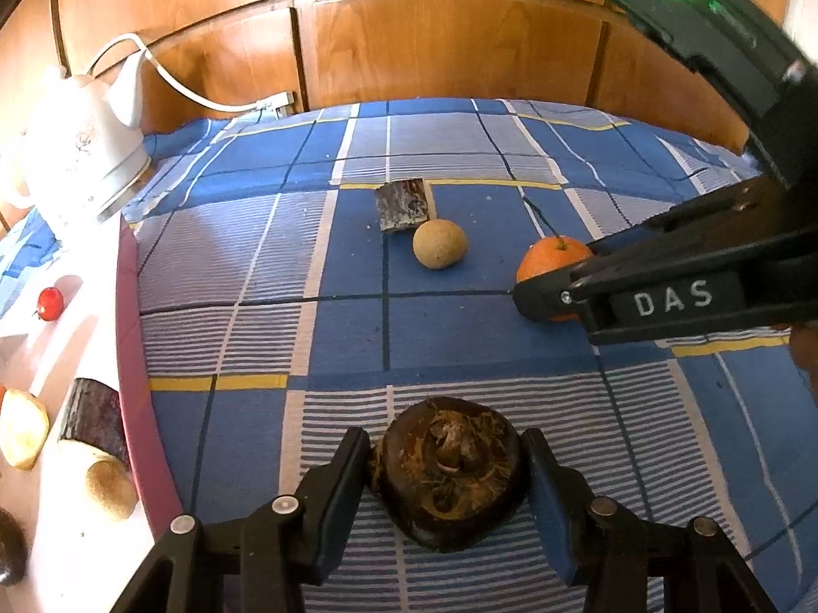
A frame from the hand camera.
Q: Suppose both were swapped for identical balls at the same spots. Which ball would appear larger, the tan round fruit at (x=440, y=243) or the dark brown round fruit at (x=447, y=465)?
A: the dark brown round fruit
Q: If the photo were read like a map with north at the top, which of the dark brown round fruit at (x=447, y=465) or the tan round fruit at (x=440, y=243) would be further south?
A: the dark brown round fruit
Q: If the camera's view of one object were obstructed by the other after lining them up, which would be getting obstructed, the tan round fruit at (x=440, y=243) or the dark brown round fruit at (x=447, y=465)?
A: the tan round fruit
